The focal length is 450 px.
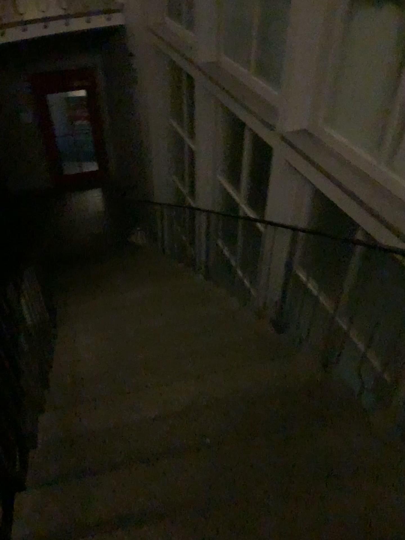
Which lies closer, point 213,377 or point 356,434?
point 356,434

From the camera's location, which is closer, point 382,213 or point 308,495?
point 308,495

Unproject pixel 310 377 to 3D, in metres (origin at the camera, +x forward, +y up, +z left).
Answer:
(2.54, -0.65, -0.62)

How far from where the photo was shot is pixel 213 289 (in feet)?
15.1

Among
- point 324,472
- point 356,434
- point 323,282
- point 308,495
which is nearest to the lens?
point 308,495

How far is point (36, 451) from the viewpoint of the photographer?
206 cm

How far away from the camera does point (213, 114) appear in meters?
4.57

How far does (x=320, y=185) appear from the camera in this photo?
8.81 feet

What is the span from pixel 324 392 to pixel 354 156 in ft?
4.50

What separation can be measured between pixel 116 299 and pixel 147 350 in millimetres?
1547

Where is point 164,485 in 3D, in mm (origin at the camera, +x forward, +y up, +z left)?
(1756, -869, 146)

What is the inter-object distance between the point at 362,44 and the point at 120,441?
96.5 inches

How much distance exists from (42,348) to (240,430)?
1145mm

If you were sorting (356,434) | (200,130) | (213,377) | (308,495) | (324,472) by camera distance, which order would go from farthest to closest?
1. (200,130)
2. (213,377)
3. (356,434)
4. (324,472)
5. (308,495)

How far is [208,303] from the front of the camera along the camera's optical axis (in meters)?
4.12

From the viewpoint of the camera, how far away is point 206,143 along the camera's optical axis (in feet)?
15.8

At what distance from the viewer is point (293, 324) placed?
3.07m

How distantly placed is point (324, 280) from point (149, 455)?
2.14 m

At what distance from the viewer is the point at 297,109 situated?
2.97m

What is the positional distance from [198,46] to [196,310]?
255 cm

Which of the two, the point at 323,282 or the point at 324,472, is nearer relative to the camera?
the point at 324,472

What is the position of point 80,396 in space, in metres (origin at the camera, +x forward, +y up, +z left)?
(2.55, -0.75, 0.69)

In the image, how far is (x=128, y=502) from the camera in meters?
1.71
